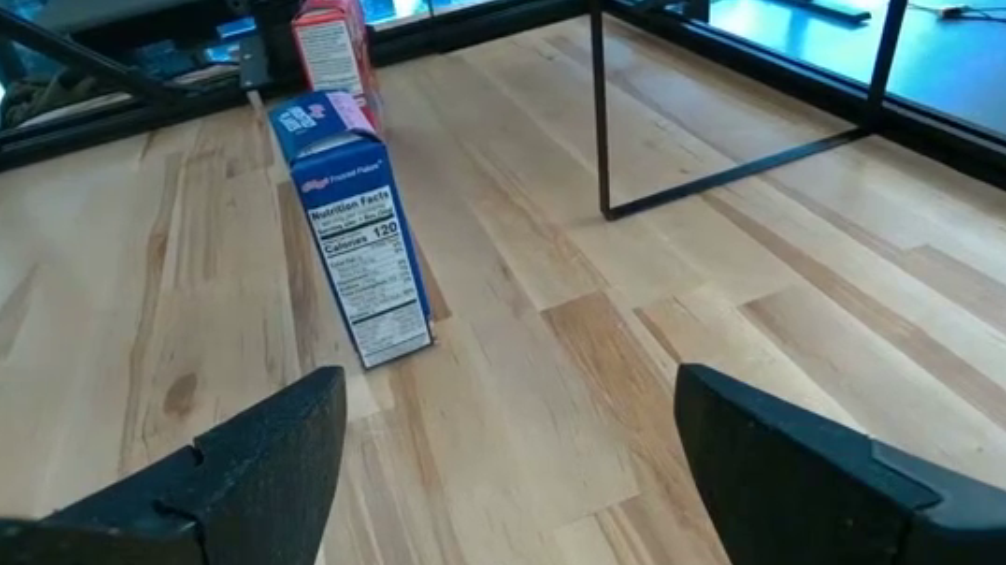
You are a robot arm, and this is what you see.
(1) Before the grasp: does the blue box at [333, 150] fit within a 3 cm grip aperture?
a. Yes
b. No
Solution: b.
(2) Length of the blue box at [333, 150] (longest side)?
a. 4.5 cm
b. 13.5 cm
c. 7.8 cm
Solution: b.
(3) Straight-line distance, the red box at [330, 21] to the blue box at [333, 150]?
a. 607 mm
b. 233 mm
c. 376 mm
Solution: b.
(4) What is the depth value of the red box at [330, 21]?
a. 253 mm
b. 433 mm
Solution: b.
